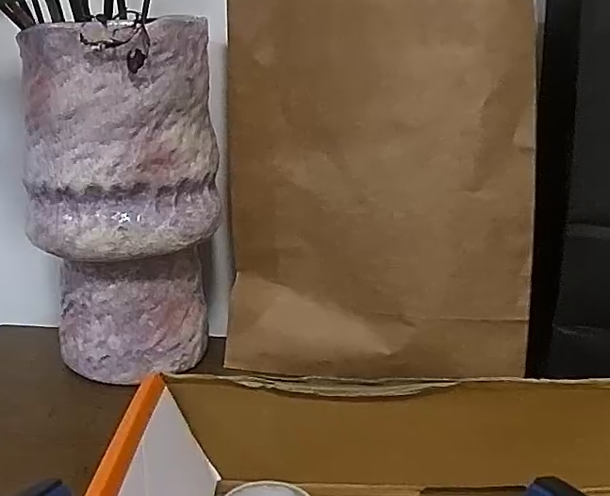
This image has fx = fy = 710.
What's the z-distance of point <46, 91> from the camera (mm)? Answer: 401
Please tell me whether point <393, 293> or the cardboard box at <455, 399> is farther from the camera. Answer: point <393, 293>
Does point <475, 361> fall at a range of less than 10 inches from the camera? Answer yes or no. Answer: no
